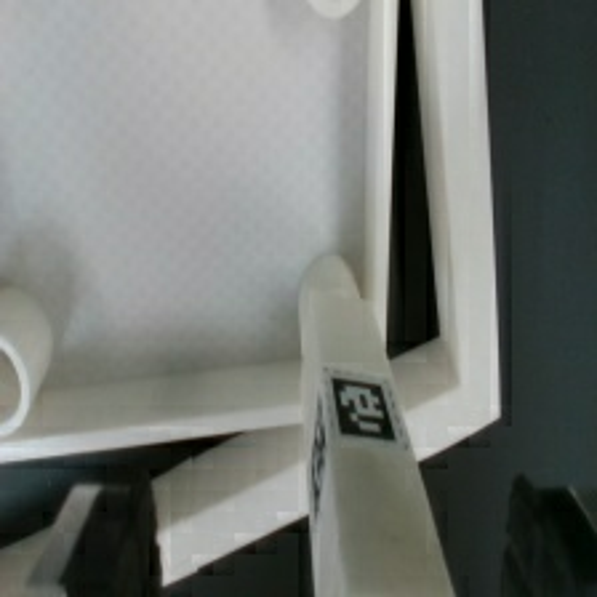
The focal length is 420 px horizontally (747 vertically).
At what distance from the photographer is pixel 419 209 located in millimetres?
224

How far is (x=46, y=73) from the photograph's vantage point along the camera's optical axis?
19.1 cm

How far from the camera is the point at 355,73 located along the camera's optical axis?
203 millimetres

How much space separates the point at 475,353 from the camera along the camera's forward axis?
21.7cm

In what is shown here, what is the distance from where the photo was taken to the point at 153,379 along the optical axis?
23.3 centimetres

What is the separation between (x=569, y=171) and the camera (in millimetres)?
227

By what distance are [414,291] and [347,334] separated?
0.069 metres

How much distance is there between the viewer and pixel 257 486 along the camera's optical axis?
226 mm

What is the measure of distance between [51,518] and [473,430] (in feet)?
0.810

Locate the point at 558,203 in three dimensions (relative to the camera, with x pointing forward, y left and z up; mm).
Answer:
(231, -140, 28)

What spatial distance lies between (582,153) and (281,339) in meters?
0.171

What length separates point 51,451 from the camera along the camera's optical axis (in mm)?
208

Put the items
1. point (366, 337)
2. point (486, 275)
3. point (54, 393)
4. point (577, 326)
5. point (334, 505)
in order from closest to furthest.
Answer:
point (334, 505) < point (366, 337) < point (486, 275) < point (54, 393) < point (577, 326)

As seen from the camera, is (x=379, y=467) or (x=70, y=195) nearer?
(x=379, y=467)

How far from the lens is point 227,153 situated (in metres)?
0.207

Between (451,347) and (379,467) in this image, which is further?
(451,347)

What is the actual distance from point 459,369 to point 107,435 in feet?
0.591

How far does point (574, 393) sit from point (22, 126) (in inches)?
12.50

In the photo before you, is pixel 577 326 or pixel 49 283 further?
pixel 577 326

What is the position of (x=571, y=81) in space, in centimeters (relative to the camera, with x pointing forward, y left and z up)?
(21.5, -13.7, 6.1)

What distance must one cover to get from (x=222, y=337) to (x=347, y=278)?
7.1 centimetres

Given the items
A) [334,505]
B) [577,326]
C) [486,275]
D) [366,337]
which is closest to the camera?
[334,505]

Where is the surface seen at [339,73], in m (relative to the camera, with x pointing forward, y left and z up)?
(0.203, -0.018, 0.060)
